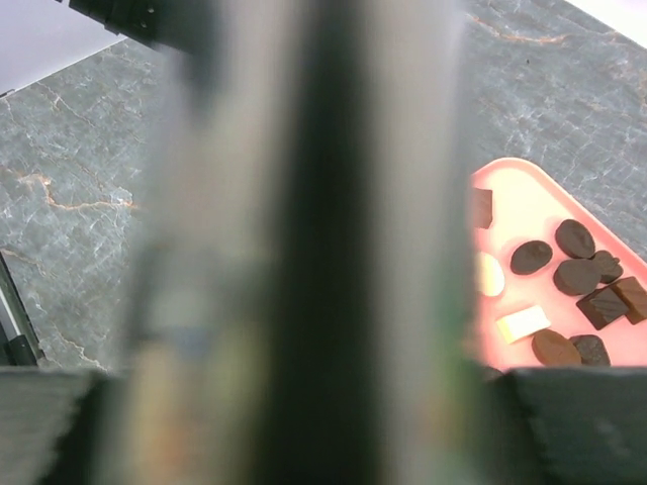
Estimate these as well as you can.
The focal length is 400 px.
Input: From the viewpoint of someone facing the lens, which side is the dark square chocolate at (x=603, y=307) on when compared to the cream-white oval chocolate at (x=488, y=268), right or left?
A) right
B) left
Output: B
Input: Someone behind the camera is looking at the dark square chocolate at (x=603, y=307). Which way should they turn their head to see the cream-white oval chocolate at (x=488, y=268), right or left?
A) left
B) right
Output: A
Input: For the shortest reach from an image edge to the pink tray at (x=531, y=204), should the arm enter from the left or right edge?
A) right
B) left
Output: A
